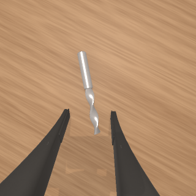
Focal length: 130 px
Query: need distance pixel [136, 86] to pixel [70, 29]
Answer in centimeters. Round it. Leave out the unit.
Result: 10
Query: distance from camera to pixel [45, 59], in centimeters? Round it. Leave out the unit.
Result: 15
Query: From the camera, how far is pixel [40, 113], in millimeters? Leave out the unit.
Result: 149
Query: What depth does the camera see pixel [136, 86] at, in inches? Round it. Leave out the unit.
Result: 6
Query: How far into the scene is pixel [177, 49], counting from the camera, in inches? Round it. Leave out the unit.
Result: 5
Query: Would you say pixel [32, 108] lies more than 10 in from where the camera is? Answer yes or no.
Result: No
